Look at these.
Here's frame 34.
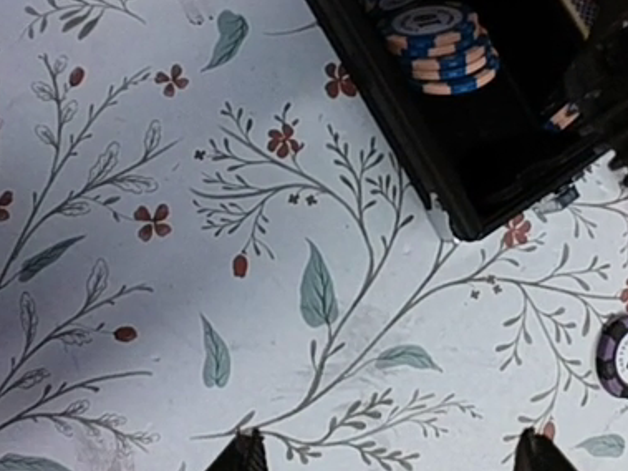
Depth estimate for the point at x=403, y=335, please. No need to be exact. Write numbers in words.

two hundred sixteen millimetres

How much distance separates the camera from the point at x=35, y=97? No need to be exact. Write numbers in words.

one hundred ninety-nine millimetres

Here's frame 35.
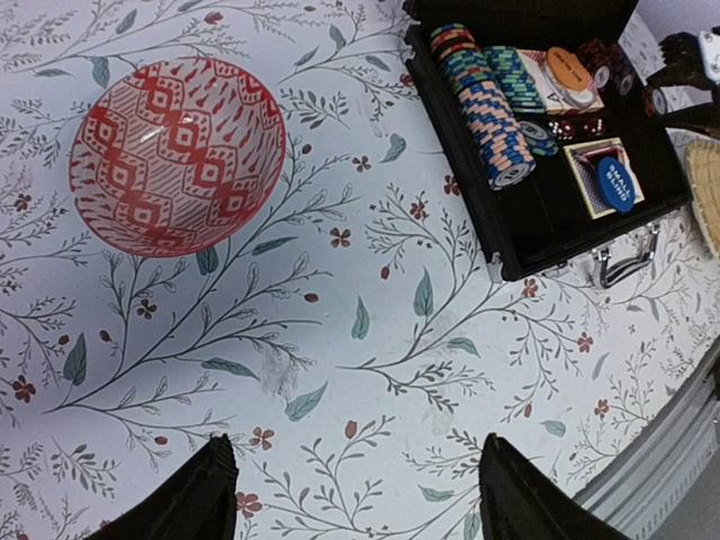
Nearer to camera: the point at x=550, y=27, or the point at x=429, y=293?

the point at x=429, y=293

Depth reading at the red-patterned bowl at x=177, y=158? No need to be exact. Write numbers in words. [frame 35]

two hundred sixteen millimetres

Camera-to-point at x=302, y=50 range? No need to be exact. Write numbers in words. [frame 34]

two hundred twenty millimetres

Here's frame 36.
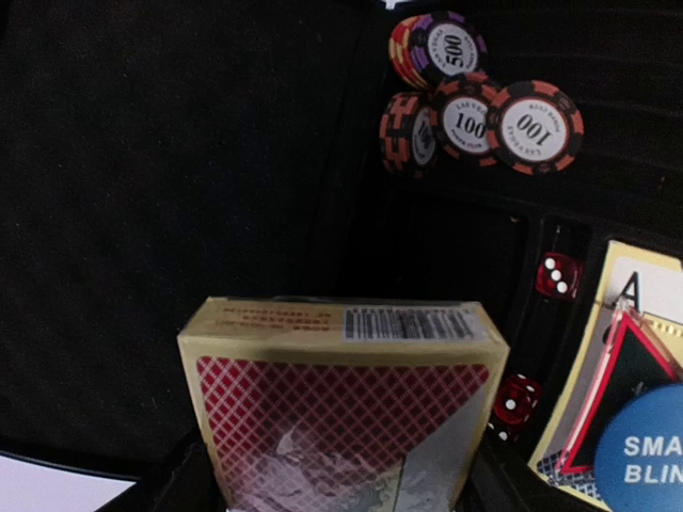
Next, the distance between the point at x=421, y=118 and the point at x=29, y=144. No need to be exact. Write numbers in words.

one hundred eighty-three millimetres

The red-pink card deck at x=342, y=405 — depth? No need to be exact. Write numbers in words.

sixty-six millimetres

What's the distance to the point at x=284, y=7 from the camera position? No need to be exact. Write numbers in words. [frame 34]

two hundred twenty millimetres

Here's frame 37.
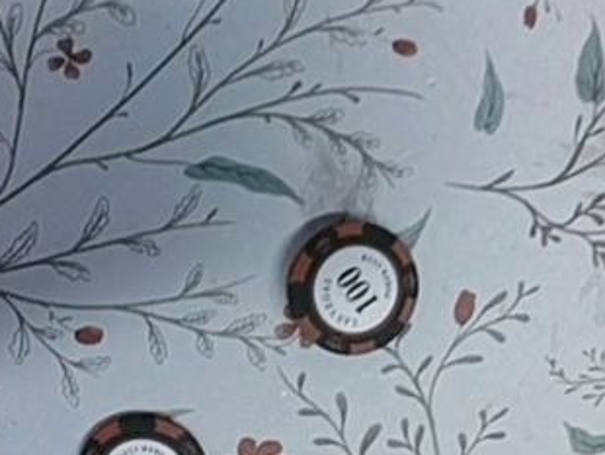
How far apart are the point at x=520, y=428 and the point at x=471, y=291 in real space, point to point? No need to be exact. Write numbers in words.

fifty-five millimetres

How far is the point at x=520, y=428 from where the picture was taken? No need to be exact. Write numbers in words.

two hundred eighteen millimetres

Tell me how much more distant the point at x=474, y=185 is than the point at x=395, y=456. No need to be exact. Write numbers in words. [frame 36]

seventy-nine millimetres

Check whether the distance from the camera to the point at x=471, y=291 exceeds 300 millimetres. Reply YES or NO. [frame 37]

NO

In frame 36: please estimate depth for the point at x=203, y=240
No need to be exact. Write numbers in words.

one hundred sixty-seven millimetres

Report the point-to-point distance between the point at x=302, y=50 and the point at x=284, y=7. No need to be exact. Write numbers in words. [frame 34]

twenty-one millimetres

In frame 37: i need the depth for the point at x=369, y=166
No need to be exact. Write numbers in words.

two hundred one millimetres

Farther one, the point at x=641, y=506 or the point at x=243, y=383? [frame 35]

the point at x=641, y=506

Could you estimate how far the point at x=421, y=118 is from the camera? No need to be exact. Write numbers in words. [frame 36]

one hundred forty-six millimetres

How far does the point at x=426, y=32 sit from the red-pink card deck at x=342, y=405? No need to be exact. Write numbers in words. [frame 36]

one hundred fifty millimetres

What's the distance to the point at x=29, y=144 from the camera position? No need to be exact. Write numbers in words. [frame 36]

one hundred twenty-four millimetres

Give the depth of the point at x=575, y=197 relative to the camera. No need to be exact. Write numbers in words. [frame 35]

two hundred seventy-two millimetres

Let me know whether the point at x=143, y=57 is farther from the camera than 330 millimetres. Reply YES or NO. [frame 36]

NO

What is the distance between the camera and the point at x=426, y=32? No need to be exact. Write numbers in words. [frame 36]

one hundred thirty-eight millimetres

